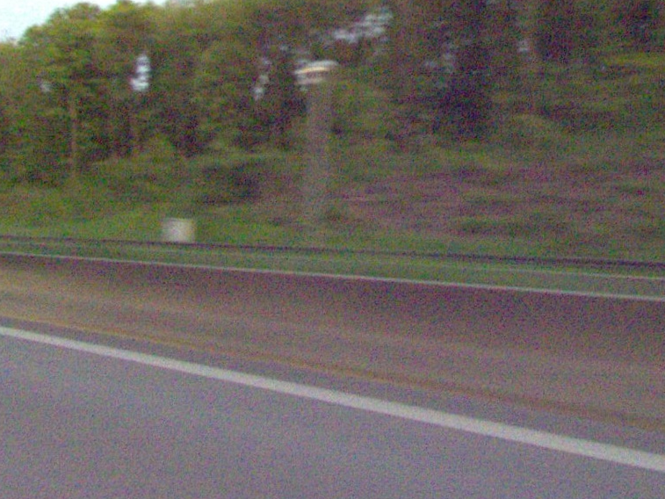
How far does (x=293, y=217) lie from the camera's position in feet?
149

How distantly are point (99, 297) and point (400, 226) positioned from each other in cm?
2946

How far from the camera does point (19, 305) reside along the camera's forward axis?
1207 centimetres

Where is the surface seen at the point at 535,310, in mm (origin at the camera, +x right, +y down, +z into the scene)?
(1516, 436, 6449)

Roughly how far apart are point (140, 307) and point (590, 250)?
934 inches

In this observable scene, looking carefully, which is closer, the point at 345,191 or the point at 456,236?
the point at 456,236

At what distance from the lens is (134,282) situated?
405 inches

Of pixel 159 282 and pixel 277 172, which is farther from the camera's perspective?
pixel 277 172

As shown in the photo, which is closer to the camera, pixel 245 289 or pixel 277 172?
pixel 245 289

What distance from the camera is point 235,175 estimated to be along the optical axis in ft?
167

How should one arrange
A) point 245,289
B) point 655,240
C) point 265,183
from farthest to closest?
1. point 265,183
2. point 655,240
3. point 245,289

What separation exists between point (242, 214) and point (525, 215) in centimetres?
1696

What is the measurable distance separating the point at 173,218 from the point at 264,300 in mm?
44971

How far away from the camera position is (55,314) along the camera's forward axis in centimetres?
1133

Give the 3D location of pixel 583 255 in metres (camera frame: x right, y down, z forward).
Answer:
(9.01, 0.21, 30.77)

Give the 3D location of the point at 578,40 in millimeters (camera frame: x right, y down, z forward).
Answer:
(20125, -16502, 69248)

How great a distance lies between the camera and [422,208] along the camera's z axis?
4035 cm

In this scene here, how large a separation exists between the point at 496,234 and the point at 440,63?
44.1 m

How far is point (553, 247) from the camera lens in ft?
105

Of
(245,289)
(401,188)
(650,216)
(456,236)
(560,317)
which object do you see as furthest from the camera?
(401,188)

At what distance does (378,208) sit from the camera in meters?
42.2

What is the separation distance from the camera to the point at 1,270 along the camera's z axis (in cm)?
1277

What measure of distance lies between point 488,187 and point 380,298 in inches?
1267
